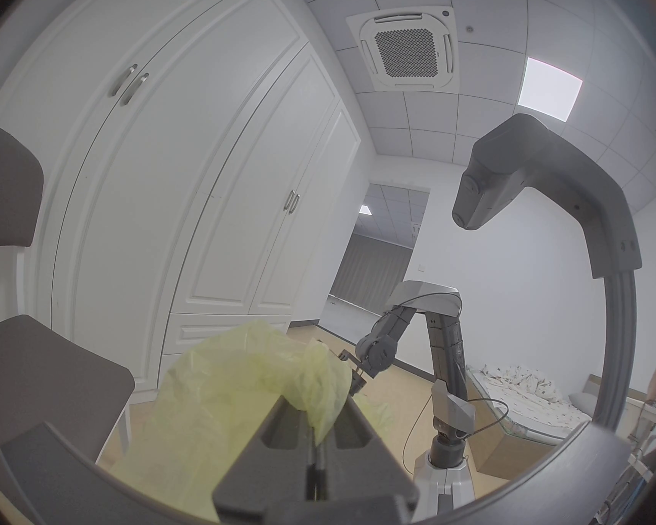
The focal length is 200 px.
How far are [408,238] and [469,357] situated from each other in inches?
167.24

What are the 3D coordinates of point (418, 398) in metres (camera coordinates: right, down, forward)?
(0.865, 1.255, 1.528)

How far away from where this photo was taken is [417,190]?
2.722 metres

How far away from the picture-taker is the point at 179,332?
2.013 ft

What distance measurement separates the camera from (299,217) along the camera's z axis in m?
1.049

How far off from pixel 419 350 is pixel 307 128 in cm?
250.6

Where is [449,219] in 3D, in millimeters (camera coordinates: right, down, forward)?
(1610, -583, 2385)

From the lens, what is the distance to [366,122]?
2416mm

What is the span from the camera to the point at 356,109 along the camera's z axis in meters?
2.139

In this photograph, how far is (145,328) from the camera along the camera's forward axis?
490mm

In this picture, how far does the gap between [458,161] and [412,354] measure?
2694mm

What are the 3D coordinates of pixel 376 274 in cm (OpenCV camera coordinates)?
(127.4, 31.8, 511.6)

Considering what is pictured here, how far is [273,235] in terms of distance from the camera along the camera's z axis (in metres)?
0.921

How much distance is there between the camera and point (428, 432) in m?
1.010

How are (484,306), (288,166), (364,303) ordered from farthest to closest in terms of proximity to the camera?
(364,303) > (484,306) > (288,166)

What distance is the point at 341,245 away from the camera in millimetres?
2964

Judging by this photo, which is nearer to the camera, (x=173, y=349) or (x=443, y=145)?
(x=173, y=349)

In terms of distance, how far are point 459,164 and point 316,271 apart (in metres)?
2.575

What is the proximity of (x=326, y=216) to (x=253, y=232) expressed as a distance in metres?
0.566

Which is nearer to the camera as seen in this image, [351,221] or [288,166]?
[288,166]

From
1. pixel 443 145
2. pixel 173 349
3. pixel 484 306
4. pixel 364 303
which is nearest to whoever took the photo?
pixel 173 349

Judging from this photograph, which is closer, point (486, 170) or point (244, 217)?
point (486, 170)

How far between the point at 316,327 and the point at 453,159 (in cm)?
317.4
